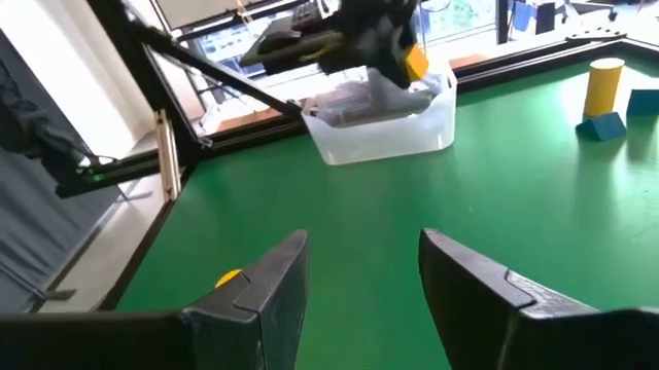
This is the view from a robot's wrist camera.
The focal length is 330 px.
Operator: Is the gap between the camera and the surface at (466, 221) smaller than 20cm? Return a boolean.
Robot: false
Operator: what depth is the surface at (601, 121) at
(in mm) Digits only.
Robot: 366
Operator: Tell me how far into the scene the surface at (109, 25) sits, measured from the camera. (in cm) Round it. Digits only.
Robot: 46
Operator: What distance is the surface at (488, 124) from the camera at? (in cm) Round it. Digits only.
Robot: 45
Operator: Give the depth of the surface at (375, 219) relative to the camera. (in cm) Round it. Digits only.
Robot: 36
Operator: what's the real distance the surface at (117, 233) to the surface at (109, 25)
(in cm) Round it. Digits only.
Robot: 202
